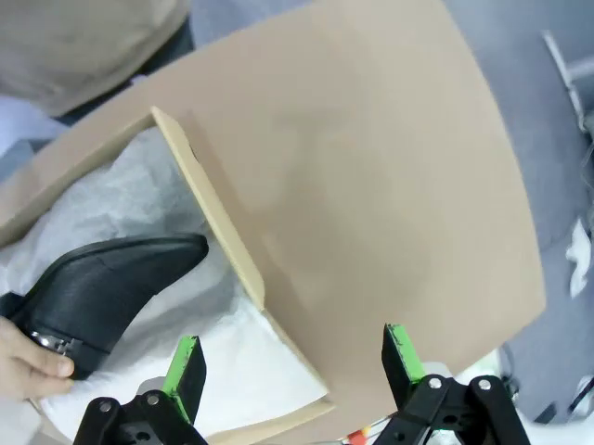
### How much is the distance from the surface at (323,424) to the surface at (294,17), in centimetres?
58.8 cm

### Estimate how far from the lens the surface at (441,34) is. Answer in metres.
0.402 m

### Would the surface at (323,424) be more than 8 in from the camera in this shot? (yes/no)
yes

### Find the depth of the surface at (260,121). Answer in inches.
15.5 in

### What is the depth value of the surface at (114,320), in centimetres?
26.1 cm

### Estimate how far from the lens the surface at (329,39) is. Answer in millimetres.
388 mm

